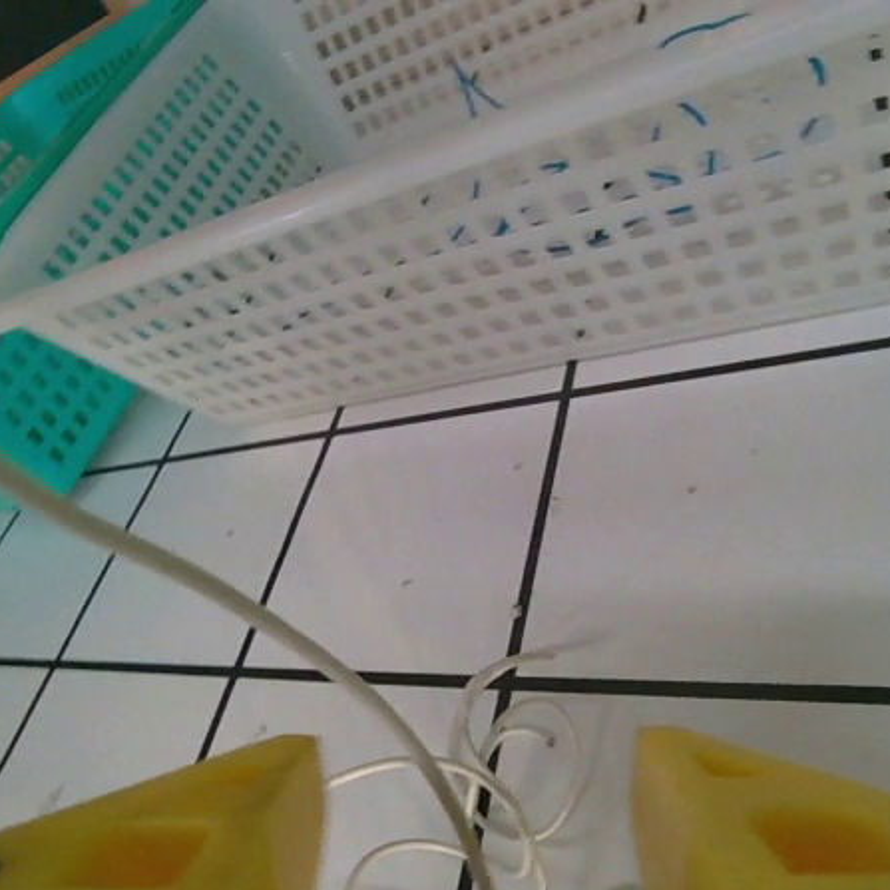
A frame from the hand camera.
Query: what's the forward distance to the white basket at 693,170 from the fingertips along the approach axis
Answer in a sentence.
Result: The approach-axis offset between the TCP and the white basket at 693,170 is 11.6 cm.
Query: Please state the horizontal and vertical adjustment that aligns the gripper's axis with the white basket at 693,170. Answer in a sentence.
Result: To center the white basket at 693,170 on the tool axis, the gripper moves 4.9 cm right and 5.8 cm up.
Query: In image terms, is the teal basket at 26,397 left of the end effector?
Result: Yes
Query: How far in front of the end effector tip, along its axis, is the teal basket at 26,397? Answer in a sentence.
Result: Along the tool axis, the teal basket at 26,397 sits beyond the tool tip by 25.4 cm.
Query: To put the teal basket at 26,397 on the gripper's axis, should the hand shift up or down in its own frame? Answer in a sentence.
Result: In the tool frame, the vertical direction toward the teal basket at 26,397 is down.
